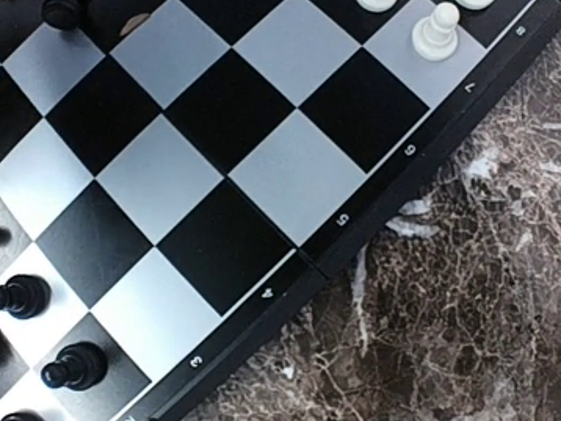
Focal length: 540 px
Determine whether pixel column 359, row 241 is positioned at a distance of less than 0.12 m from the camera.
nope
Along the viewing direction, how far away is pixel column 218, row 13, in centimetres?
About 17.9 cm from the camera.
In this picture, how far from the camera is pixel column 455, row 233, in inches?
It's roughly 7.2 in from the lens.
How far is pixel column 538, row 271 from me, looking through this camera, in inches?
Approximately 7.1 in.
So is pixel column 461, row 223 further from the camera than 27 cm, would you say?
nope
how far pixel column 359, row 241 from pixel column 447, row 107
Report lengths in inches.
About 2.1 in, straight-line.
